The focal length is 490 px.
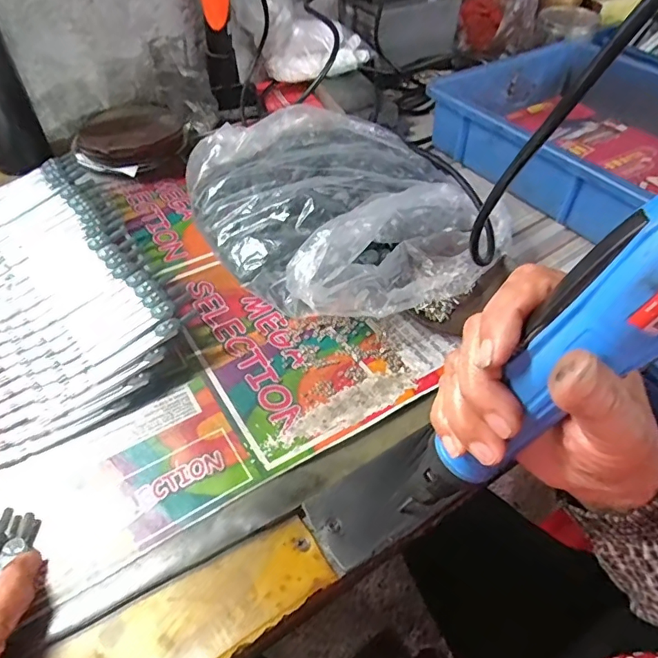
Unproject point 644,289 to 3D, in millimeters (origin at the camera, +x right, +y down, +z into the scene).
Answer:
(100, -13, 156)

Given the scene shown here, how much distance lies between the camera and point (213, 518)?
0.301 m

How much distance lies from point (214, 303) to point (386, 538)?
0.245 meters

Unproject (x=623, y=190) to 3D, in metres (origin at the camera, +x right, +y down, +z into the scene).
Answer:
(0.259, -0.123, 0.432)

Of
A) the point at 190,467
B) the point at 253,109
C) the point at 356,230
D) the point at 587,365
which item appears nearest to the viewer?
the point at 587,365

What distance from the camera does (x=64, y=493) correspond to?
0.316m

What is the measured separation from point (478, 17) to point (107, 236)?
73.6 cm

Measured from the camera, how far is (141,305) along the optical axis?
0.382 meters

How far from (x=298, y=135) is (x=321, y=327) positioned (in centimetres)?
21.2

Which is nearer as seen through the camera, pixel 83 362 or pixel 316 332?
pixel 83 362

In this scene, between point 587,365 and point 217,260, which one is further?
point 217,260

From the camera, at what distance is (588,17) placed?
0.727m

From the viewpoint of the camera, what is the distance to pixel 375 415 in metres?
0.355

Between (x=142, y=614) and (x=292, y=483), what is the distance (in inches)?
4.27

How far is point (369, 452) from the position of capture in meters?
0.343

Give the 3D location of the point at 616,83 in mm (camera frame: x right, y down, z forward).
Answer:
(367, -313, 625)

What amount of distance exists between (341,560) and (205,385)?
0.163 m

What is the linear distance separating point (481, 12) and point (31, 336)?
0.841 m

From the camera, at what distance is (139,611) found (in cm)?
27.0

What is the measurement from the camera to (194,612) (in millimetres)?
270

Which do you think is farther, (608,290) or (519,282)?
(519,282)

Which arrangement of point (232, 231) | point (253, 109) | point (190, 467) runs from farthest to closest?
point (253, 109)
point (232, 231)
point (190, 467)

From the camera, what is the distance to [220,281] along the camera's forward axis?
17.70 inches
